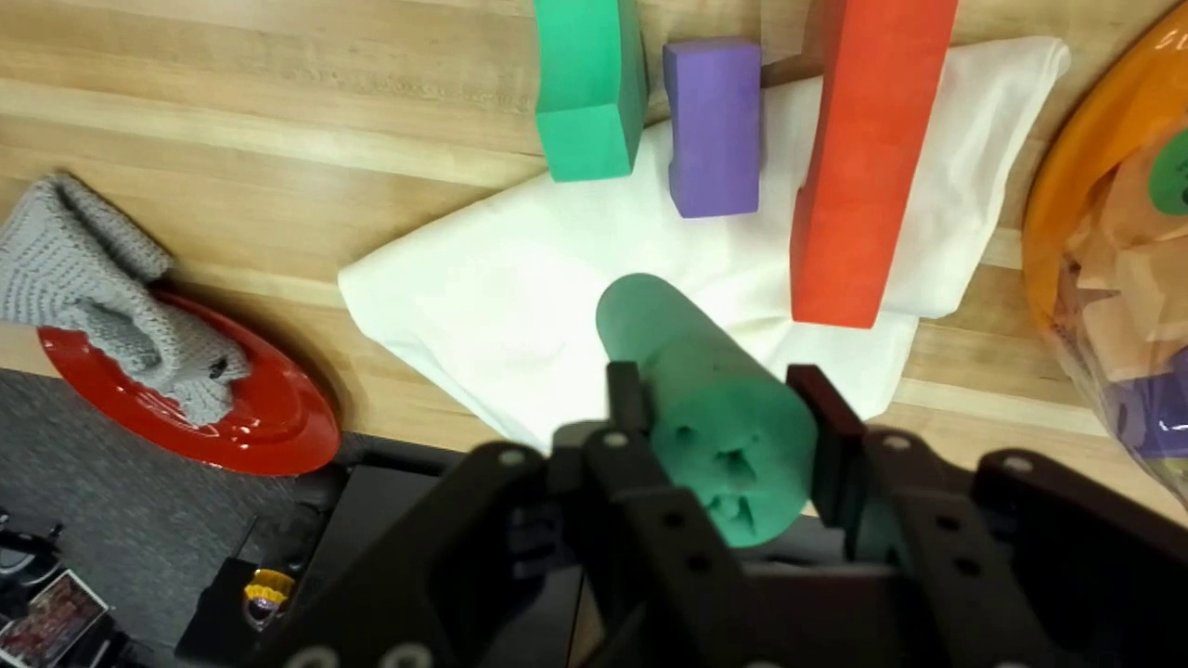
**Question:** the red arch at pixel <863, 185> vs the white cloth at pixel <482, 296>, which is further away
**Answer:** the white cloth

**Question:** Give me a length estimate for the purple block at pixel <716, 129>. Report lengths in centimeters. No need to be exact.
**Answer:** 8 centimeters

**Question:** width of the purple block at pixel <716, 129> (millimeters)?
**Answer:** 39 millimeters

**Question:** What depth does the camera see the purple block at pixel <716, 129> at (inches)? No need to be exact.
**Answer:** 12 inches

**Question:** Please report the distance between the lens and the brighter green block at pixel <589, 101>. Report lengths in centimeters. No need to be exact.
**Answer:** 28 centimeters

